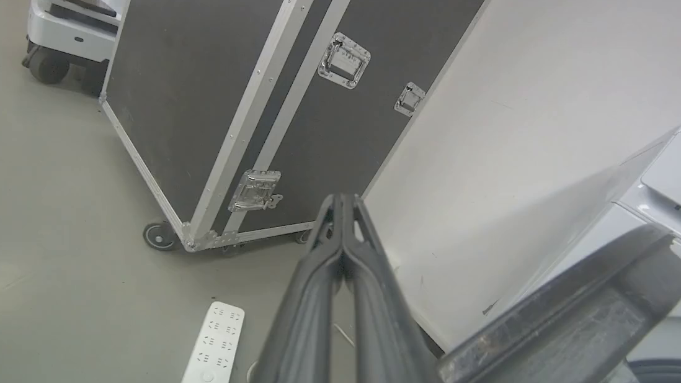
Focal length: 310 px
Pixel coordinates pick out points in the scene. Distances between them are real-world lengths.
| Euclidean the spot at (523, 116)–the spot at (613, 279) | 94.5 cm. |
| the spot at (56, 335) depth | 62.7 cm. |
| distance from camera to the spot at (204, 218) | 85.4 cm. |
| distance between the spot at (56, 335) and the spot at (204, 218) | 39.1 cm. |
